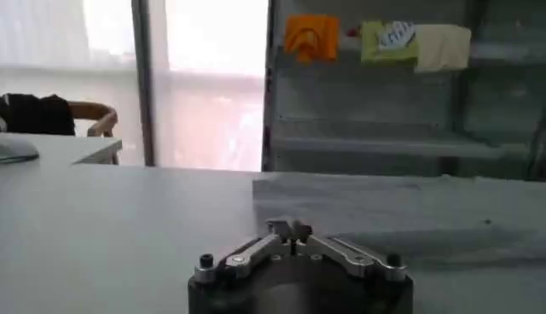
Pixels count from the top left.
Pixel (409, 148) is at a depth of 1.052 m.
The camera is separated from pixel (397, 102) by 1.381 m.
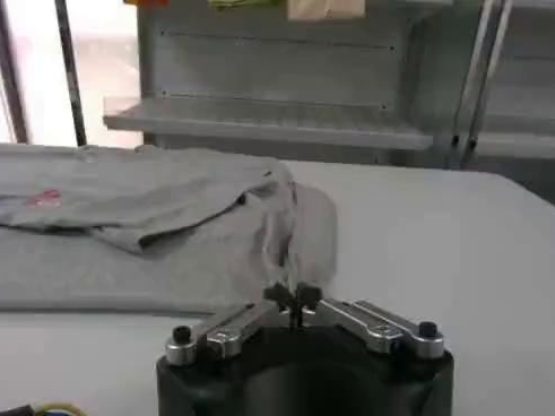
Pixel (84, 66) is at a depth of 1.559 m.
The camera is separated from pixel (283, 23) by 1.258 m.
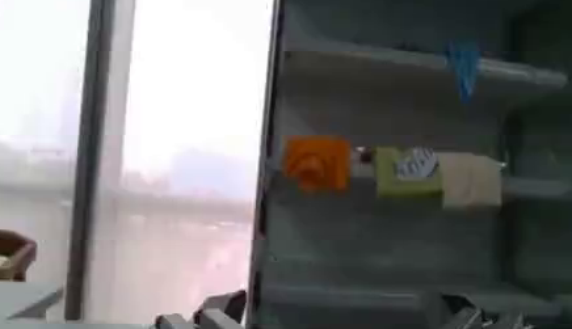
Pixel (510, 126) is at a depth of 1.614 m.
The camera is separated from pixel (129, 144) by 1.766 m.
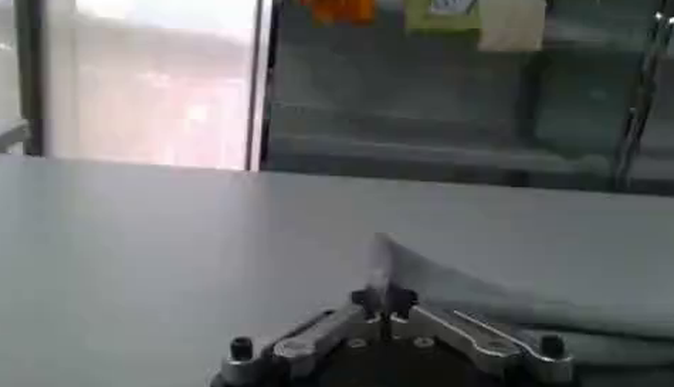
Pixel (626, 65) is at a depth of 1.201 m.
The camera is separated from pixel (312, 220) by 0.459 m.
